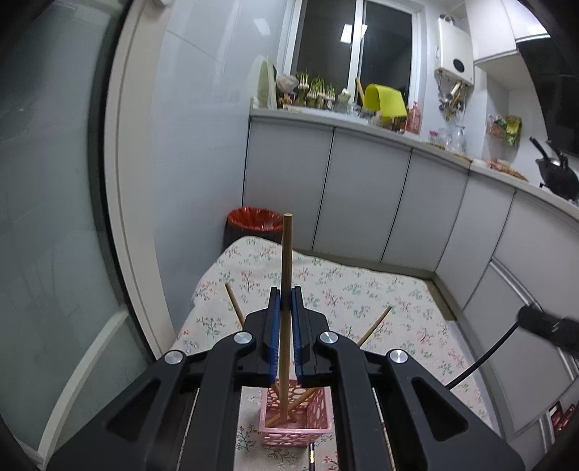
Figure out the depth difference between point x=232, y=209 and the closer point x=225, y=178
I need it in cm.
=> 15.5 centimetres, approximately.
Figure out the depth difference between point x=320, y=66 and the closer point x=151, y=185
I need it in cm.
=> 88.8 centimetres, approximately.
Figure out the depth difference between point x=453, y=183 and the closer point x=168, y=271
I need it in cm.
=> 38.0 centimetres, approximately.
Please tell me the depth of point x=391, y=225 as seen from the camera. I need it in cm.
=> Maybe 107.5 centimetres.
